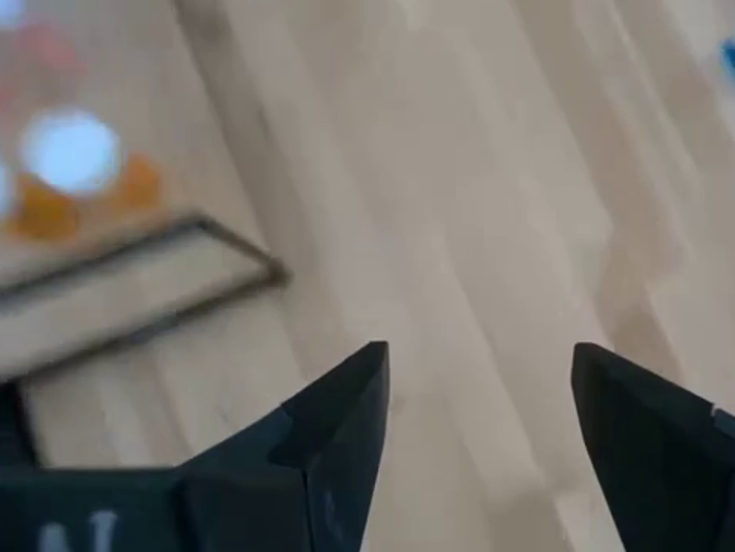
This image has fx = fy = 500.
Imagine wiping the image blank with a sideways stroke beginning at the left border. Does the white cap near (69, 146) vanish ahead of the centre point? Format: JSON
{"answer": "yes"}
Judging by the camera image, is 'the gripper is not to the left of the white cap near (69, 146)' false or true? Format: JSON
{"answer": "true"}
